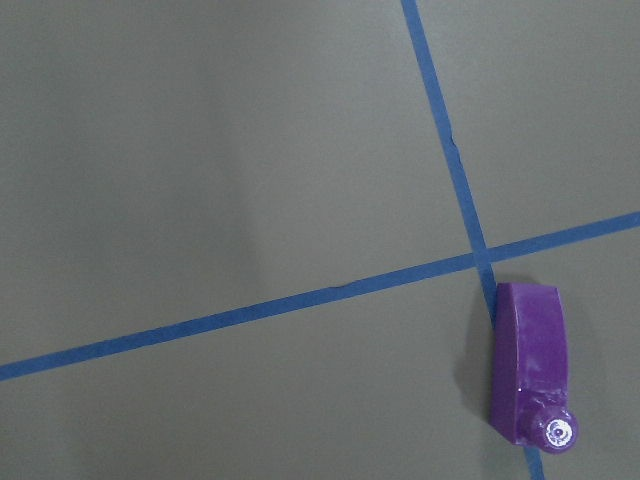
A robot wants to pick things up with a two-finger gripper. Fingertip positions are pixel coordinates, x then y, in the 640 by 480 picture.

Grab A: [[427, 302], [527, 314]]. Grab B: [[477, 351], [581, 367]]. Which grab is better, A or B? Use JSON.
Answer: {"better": "B", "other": "finger_hits_object"}

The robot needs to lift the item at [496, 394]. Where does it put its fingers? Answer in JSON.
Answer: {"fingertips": [[486, 356], [573, 362]]}

